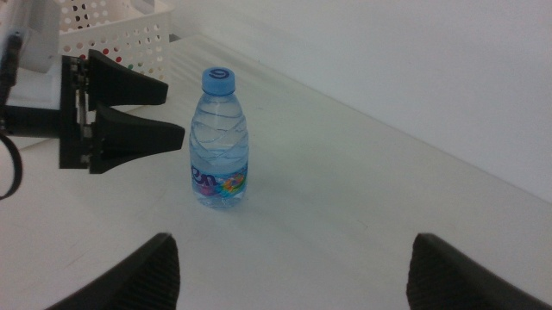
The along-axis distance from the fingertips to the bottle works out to 275 mm.
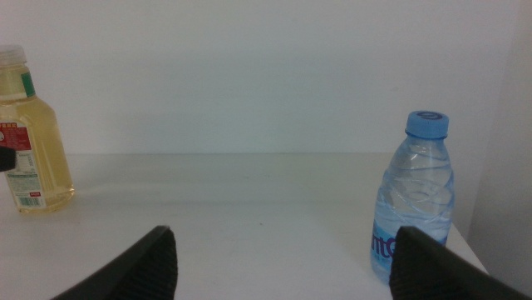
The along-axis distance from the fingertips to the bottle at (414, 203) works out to 184 mm.
